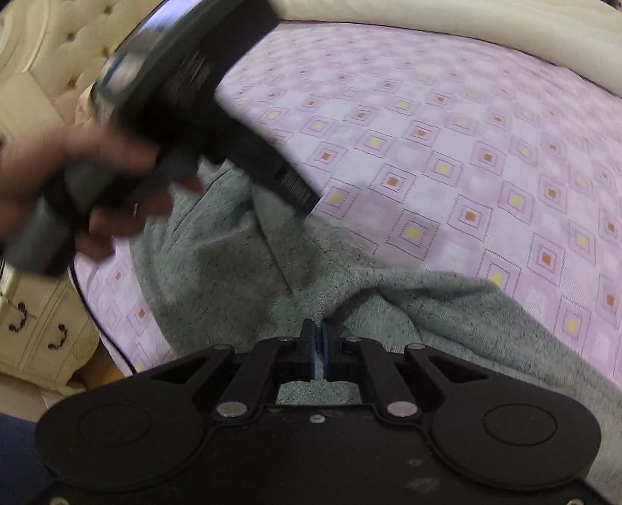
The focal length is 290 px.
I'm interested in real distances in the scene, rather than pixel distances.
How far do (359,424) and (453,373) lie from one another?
0.039 meters

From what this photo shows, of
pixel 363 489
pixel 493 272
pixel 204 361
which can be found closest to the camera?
pixel 363 489

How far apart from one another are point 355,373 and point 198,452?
0.060 meters

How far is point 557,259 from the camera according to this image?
0.191 metres

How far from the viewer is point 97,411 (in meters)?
0.045

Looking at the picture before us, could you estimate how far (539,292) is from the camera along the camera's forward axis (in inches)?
7.28

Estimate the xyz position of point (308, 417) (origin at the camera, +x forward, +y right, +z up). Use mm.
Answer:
(56, -2, -34)

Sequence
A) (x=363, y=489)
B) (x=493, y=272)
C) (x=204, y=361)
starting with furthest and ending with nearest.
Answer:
(x=493, y=272), (x=204, y=361), (x=363, y=489)

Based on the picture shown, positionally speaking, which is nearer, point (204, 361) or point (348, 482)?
point (348, 482)

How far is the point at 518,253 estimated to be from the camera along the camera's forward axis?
203mm

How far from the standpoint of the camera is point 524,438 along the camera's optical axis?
4.0 cm

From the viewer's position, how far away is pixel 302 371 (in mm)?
90

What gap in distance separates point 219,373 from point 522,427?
0.080 metres

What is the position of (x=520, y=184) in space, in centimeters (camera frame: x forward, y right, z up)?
(23.0, 20.2, 7.8)

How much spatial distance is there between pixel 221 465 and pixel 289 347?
58 millimetres

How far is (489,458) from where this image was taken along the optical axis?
0.124ft

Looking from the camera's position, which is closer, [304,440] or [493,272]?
[304,440]

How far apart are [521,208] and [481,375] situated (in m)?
0.224

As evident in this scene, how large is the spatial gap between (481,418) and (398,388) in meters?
0.023

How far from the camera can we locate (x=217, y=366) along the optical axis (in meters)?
0.076

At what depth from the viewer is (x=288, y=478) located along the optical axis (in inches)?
1.54

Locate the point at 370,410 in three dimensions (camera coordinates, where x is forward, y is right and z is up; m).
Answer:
(0.058, 0.012, -0.034)

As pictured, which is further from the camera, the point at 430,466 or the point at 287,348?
the point at 287,348
